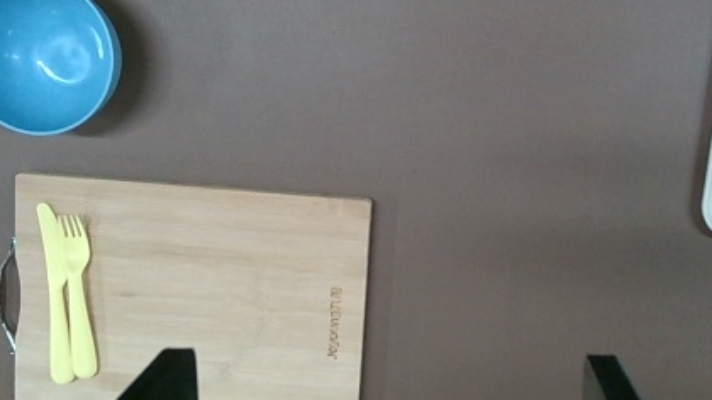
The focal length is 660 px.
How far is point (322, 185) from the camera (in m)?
0.611
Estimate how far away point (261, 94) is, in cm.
60.3
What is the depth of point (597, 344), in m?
0.626
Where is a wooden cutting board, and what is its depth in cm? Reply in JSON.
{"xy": [244, 278], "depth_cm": 61.0}
